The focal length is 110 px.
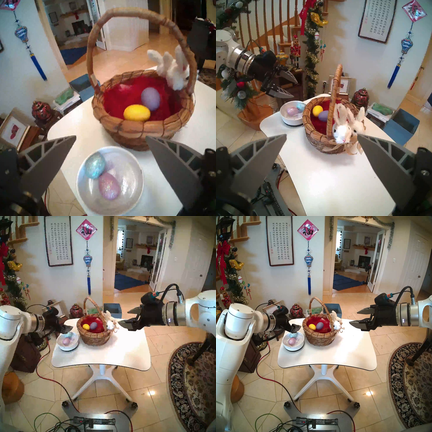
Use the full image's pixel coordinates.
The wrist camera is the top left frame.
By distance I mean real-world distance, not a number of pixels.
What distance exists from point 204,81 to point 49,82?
2.393m

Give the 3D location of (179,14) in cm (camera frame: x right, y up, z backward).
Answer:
(282.2, 370.7, -318.7)

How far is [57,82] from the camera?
1369mm

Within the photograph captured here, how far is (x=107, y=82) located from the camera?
300 millimetres

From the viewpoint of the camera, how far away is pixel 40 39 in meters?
0.998

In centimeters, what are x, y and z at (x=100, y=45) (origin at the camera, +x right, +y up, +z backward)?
(-26.3, 218.9, -359.1)

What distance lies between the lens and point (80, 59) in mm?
3206

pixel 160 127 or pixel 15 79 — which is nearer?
pixel 160 127

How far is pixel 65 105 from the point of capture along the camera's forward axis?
4.060ft

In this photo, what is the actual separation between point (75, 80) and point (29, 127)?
2.969 feet

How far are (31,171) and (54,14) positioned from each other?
20.622 feet

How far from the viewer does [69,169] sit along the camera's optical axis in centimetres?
27.4

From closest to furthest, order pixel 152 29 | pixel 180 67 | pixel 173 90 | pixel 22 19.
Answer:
pixel 180 67
pixel 173 90
pixel 22 19
pixel 152 29

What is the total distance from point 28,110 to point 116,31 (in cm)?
297.6

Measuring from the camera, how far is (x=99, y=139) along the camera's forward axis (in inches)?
12.66

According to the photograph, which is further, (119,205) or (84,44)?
(84,44)

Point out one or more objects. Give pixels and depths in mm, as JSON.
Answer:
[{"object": "glittery pink egg", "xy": [109, 185], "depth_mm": 186}, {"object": "glittery blue egg", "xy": [94, 165], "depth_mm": 213}]

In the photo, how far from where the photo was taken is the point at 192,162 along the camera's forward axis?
0.060 meters
